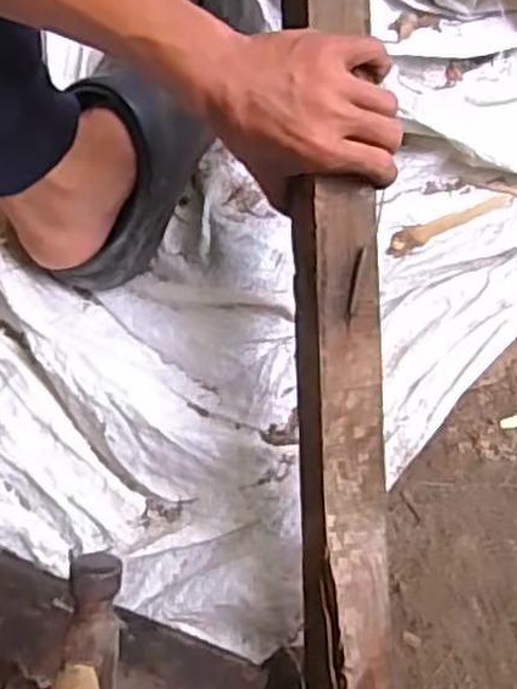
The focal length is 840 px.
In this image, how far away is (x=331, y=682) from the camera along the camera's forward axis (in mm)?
570

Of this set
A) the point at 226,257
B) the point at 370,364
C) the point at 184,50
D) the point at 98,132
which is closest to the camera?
the point at 184,50

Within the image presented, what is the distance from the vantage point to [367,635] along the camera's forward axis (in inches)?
22.08

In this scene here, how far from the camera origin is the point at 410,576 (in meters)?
0.670

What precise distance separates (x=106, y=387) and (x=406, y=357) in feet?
0.776

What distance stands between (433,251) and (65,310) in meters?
0.300

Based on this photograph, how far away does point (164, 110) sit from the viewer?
64.2cm

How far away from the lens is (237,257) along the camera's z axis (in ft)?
2.275

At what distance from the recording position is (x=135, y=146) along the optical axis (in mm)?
648

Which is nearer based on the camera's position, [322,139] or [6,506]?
[322,139]

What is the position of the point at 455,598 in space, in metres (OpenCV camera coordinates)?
(0.155, 0.198, 0.664)

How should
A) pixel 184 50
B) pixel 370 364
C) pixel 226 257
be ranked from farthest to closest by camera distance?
1. pixel 226 257
2. pixel 370 364
3. pixel 184 50

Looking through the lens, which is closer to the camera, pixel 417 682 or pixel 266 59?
pixel 266 59

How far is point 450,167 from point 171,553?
1.254 feet

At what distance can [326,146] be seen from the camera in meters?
0.502

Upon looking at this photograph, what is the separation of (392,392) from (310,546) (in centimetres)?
15.7

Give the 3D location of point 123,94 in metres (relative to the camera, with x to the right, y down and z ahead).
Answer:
(-0.100, -0.188, 0.633)

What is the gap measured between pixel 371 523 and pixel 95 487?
0.805 feet

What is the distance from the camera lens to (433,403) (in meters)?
0.676

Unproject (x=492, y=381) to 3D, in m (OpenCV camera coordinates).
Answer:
(0.193, 0.030, 0.684)

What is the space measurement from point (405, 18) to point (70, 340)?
377mm

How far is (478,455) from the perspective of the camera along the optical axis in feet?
2.227
